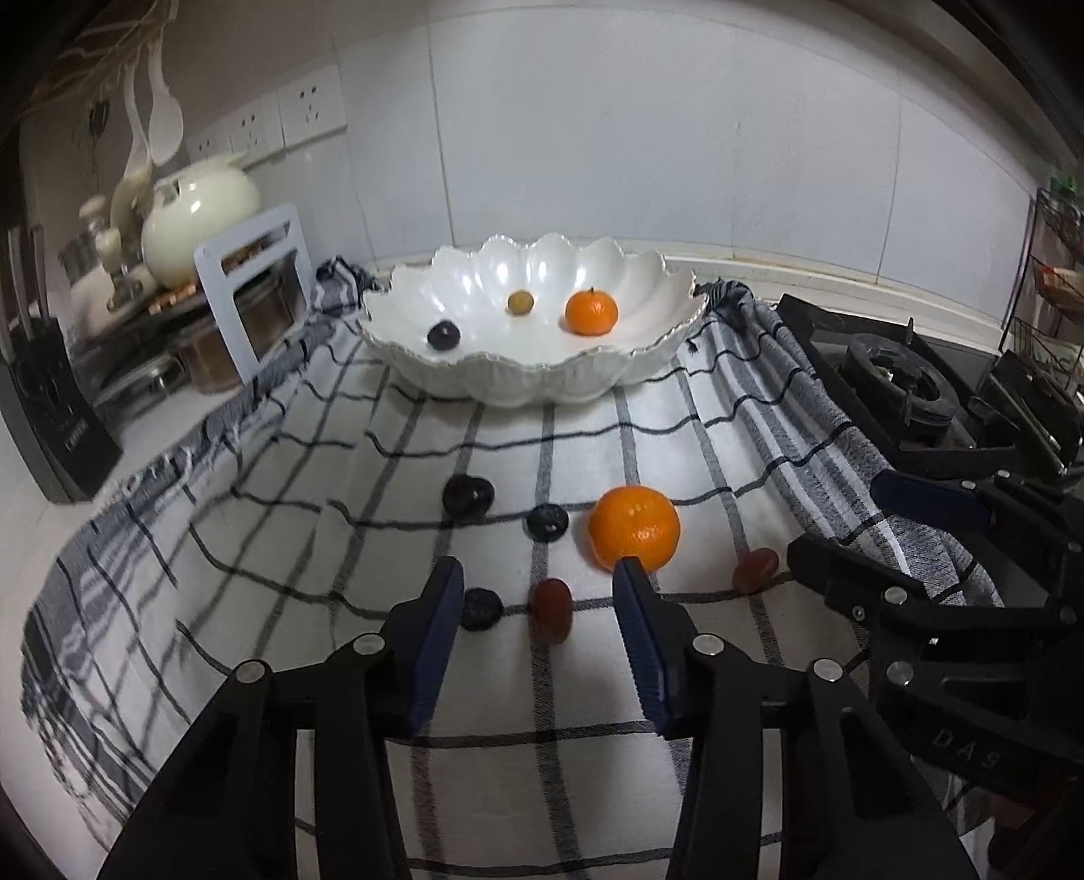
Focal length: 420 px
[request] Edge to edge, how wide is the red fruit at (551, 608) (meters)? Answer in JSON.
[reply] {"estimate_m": 0.021}
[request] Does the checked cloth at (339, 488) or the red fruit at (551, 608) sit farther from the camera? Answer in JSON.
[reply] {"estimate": "checked cloth"}
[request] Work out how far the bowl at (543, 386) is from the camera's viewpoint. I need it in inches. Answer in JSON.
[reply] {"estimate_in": 9.7}
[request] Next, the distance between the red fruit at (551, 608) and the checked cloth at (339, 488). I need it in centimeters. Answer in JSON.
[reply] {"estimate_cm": 15.4}
